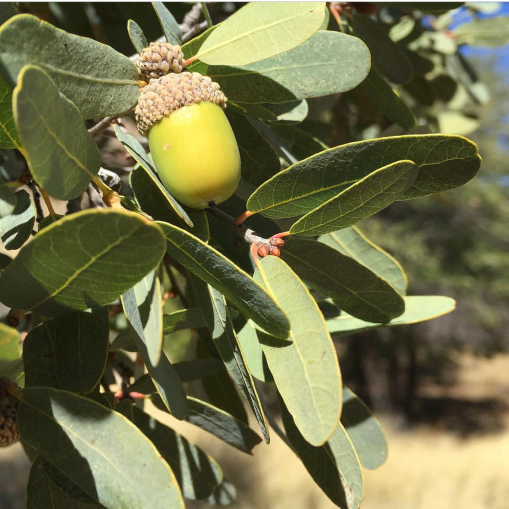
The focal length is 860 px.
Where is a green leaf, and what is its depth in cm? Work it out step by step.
Pixel: (363, 161)
Opposite edges: (249, 197), (476, 150)
Size in the image = sqrt((476 - 249)^2 + (197 - 150)^2) = 232 px
Real size: about 3.5 cm
Depth = focal length * real size / size in the image = 860 * 3.5 / 232 = 13.0 cm
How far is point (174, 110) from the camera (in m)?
0.131
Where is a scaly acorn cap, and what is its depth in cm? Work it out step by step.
Pixel: (174, 96)
Opposite edges: (135, 110), (216, 83)
Size in the image = sqrt((216 - 135)^2 + (110 - 83)^2) = 85 px
Real size: about 1.3 cm
Depth = focal length * real size / size in the image = 860 * 1.3 / 85 = 13.2 cm
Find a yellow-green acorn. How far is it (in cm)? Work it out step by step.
Pixel: (190, 137)
Opposite edges: (167, 74), (214, 203)
Size in the image = sqrt((214 - 167)^2 + (203 - 74)^2) = 137 px
Real size: about 2.1 cm
Depth = focal length * real size / size in the image = 860 * 2.1 / 137 = 13.2 cm
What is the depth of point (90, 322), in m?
0.135
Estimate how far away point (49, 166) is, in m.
0.112
